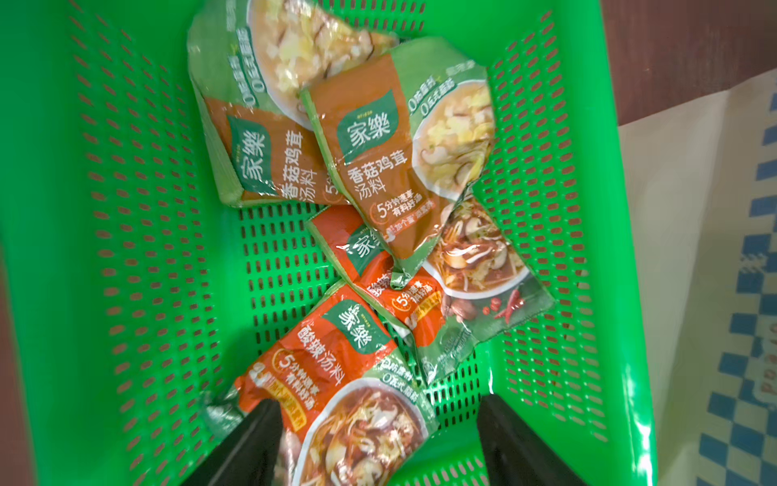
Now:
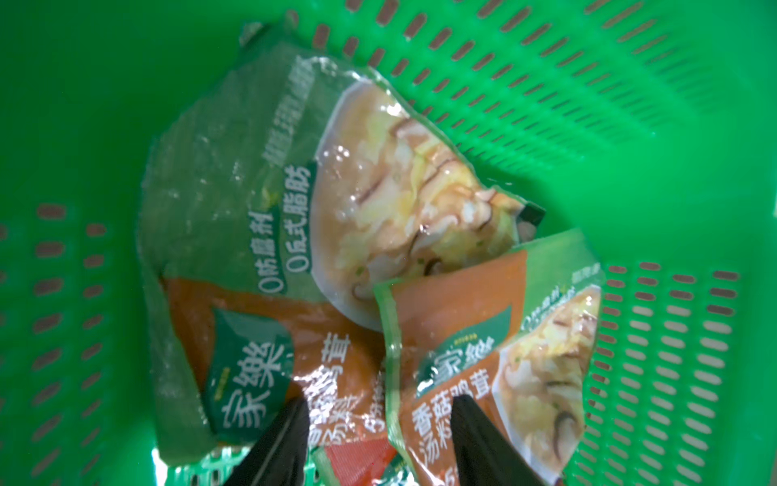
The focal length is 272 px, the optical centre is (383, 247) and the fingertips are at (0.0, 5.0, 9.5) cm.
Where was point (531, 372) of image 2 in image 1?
[446, 154]
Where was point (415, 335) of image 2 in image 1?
[326, 113]
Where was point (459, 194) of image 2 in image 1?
[347, 42]
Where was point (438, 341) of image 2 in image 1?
[343, 115]
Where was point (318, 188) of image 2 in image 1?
[253, 39]
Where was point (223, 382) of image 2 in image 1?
[238, 152]
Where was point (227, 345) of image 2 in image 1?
[236, 132]
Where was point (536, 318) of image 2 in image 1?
[422, 102]
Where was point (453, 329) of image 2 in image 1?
[351, 107]
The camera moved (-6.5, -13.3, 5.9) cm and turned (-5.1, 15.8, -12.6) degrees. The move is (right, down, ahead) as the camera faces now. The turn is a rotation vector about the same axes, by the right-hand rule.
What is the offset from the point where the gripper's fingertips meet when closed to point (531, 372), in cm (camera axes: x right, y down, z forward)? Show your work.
Match in image 1: (446, 154)
Lens distortion: small
With the camera's turn undone = (446, 154) rotated by (5.1, -15.8, 12.6) degrees = (392, 138)
Parallax in y = 138 - 372 = -234 px
Pixels from centre = 138 - 247 = -109 px
Depth = (focal length * move down - pixels from centre * move ahead) / parallax = (272 * (-13.3) - (-109) * 5.9) / (-234) = (-3617.6 - (-643.1)) / (-234) = -2974.5 / (-234) = 12.7 cm
Right of the camera: about 6.9 cm
Down from the camera: about 5.4 cm
Offset = (right, down, depth) - fingertips = (6.9, 5.4, 12.7) - (0.0, 5.0, 9.5) = (6.9, 0.4, 3.2) cm
Would closing now pinch that exact spot? no
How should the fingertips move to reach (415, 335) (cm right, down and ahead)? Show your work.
Match in image 1: (326, 113)
Lens distortion: small
With the camera's turn undone = (326, 113) rotated by (5.1, -15.8, 12.6) degrees = (275, 48)
Parallax in y = 48 - 335 = -287 px
Pixels from centre = 48 - 247 = -199 px
Depth = (focal length * move down - pixels from centre * move ahead) / parallax = (272 * (-13.3) - (-199) * 5.9) / (-287) = (-3617.6 - (-1174.1)) / (-287) = -2443.5 / (-287) = 8.5 cm
Right of the camera: about 1.0 cm
Down from the camera: about 2.6 cm
Offset = (right, down, depth) - fingertips = (1.0, 2.6, 8.5) - (0.0, 5.0, 9.5) = (1.0, -2.4, -1.0) cm
Would closing now pinch that exact spot? no
